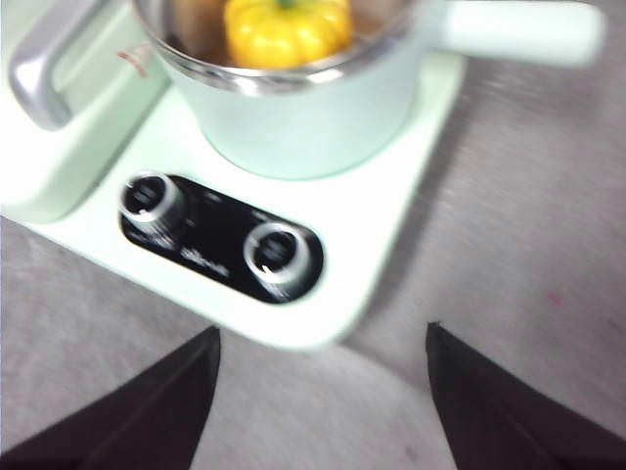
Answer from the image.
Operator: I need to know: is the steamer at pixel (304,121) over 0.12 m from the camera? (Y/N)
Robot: Y
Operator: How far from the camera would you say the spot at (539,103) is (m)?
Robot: Approx. 0.35 m
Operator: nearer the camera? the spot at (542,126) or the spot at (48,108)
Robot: The spot at (48,108)
